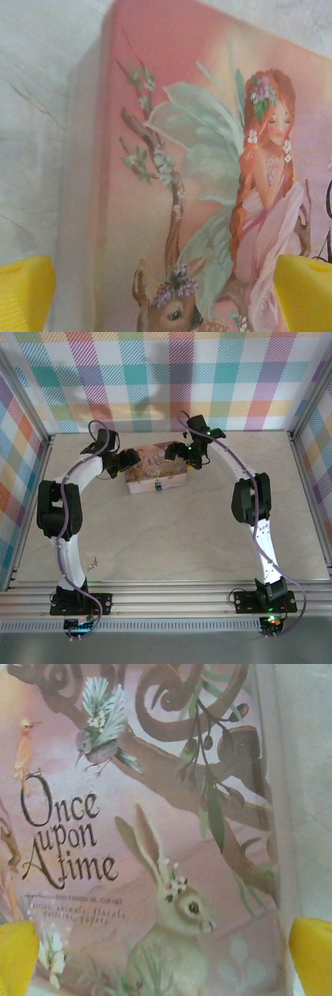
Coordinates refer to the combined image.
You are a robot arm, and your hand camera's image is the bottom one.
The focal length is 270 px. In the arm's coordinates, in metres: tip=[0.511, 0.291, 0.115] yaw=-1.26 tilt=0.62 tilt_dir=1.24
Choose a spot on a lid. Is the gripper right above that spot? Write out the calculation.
Lid: pixel (148, 838)
Spot straight below the gripper: (177, 920)
Error right in the picture ~ -0.012 m
Error up in the picture ~ 0.031 m
Picture right, in the arm's axes = (cos(yaw), sin(yaw)) = (cos(-1.26), sin(-1.26)) = (0.306, -0.952)
Picture up, in the arm's axes = (-sin(yaw), cos(yaw)) = (0.952, 0.306)
Move = error right * picture right + error up * picture up = -0.012 * (0.306, -0.952) + 0.031 * (0.952, 0.306) = (0.026, 0.021) m
Goal = tip + move = (0.511, 0.291) + (0.026, 0.021) = (0.537, 0.312) m
Distance to move = sqrt(0.026**2 + 0.021**2) = 0.033 m
Lined up (within 0.02 m)? 0.033 >= 0.02, so no
